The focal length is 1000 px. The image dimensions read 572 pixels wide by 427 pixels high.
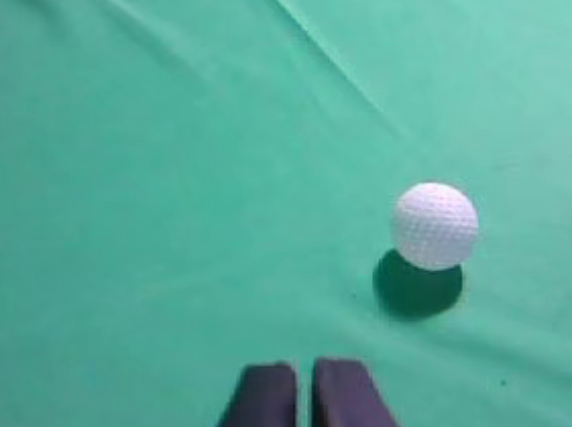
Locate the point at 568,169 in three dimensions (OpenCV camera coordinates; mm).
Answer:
(148, -23, 523)

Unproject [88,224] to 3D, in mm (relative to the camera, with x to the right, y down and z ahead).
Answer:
(-95, 5, 483)

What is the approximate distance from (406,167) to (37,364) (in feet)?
0.698

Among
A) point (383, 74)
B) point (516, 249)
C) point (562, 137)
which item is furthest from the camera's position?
point (383, 74)

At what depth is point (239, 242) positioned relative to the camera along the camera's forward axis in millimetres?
476

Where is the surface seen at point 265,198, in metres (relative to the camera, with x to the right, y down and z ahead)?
(-0.010, -0.008, 0.501)

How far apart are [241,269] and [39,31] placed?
237mm

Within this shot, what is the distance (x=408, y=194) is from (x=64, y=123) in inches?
7.91

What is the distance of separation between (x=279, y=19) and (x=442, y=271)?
0.768 ft

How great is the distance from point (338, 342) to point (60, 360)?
11.8 cm

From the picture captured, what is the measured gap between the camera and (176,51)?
596 millimetres

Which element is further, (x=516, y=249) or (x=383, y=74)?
(x=383, y=74)

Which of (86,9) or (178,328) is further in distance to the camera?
(86,9)

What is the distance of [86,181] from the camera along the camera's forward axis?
50.7 centimetres

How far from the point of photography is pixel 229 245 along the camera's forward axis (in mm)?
475

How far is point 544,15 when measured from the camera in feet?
2.094

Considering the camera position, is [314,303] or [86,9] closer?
[314,303]

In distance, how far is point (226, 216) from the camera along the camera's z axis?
0.490 m

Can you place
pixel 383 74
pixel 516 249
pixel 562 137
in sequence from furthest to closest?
1. pixel 383 74
2. pixel 562 137
3. pixel 516 249

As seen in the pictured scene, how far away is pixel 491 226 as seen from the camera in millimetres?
488

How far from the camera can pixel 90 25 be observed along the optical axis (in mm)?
616

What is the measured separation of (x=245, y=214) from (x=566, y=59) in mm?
238

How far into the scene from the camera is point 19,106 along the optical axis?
1.808 ft
